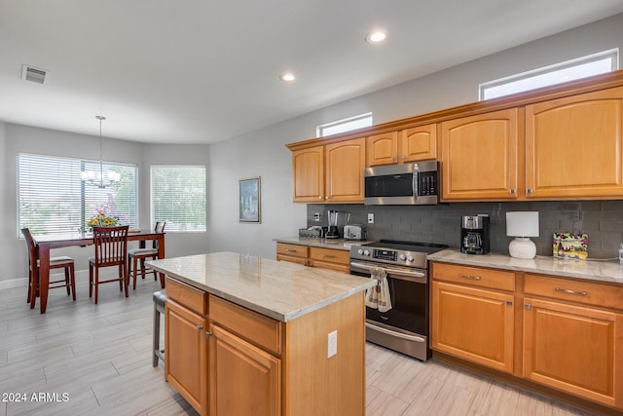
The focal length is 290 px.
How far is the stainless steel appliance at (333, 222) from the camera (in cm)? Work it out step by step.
Endpoints: (332, 210), (332, 238)
Physical span: about 38.2 cm
Span in the image = 238 - 210 = 28 px
Depth = focal length * physical span / span in the image = 290 * 38.2 / 28 = 395.6 cm
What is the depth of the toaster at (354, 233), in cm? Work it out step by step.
Endpoints: (343, 232), (366, 232)
Physical span: about 28.3 cm
Span in the image = 366 - 343 = 23 px
Depth = focal length * physical span / span in the image = 290 * 28.3 / 23 = 356.8 cm
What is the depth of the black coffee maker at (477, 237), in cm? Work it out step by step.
Endpoints: (477, 214), (477, 254)
Physical span: about 34.7 cm
Span in the image = 254 - 214 = 40 px
Depth = focal length * physical span / span in the image = 290 * 34.7 / 40 = 251.6 cm
